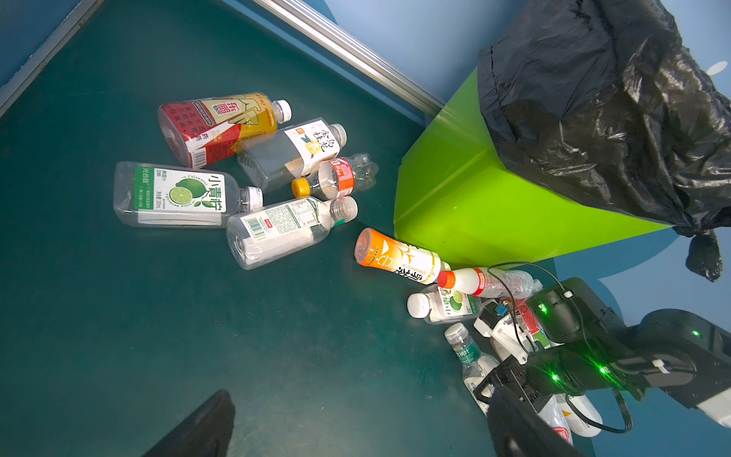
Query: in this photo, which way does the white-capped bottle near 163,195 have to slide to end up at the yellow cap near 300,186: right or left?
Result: Right
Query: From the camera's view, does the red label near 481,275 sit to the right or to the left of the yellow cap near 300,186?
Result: Right
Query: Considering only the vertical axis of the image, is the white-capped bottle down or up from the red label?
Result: Up
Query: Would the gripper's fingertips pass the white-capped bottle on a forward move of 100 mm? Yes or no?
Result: No
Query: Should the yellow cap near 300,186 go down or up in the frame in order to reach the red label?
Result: Down
